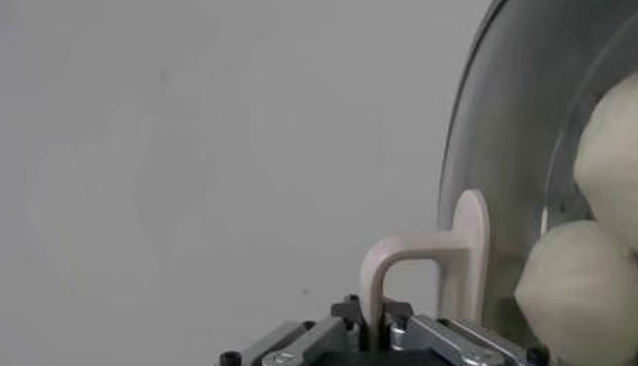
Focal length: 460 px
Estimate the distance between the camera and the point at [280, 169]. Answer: 47.1 cm.
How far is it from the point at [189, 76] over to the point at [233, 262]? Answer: 19.0 cm.
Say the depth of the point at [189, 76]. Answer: 46.4 cm.
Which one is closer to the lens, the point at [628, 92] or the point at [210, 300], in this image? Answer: The point at [628, 92].
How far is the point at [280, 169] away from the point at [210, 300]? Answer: 15.5 cm.
